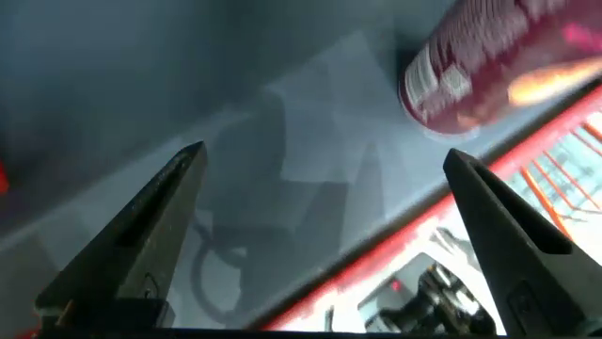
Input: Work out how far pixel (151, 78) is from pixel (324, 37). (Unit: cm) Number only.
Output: 12.3
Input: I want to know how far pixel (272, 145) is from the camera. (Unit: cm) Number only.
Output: 20.5
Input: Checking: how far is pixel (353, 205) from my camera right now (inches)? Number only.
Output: 7.9
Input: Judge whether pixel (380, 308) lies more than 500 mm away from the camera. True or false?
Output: true
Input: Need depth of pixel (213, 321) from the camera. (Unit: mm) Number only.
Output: 185
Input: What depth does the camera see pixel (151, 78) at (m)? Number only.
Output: 0.211
